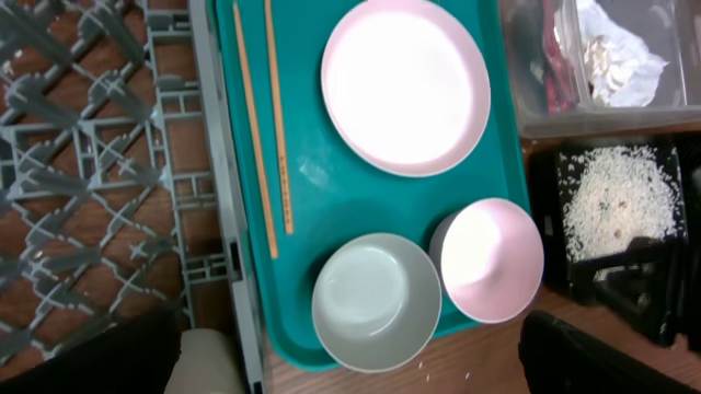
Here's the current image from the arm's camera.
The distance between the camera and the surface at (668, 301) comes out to 22.7 centimeters.
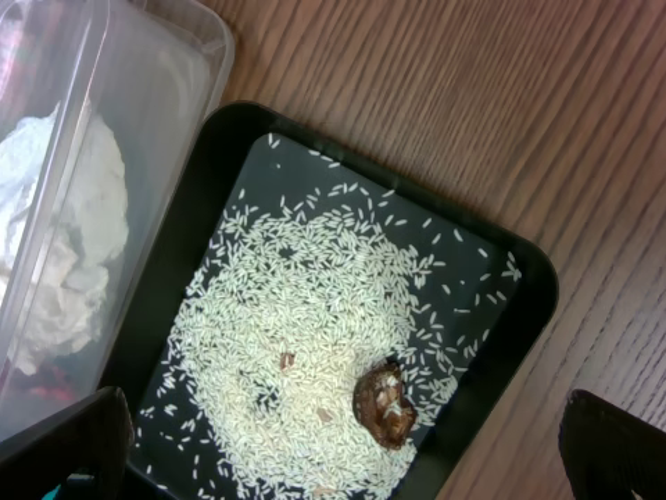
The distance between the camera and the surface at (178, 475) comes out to 30.3 centimeters.
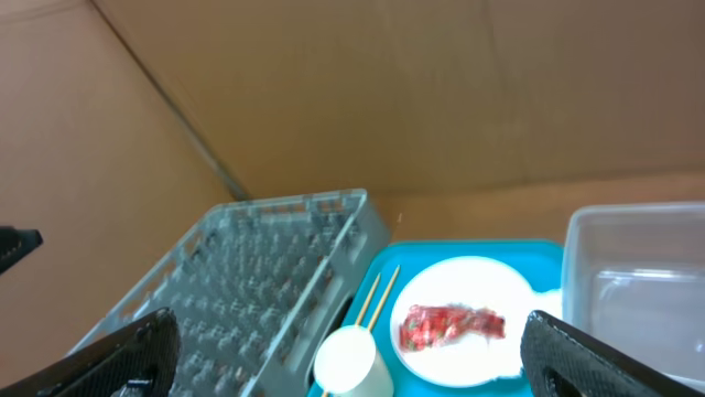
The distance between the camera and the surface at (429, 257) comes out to 58.5 centimeters.
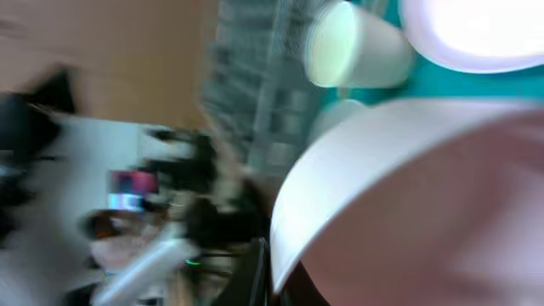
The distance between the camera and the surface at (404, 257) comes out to 13.9 centimeters.
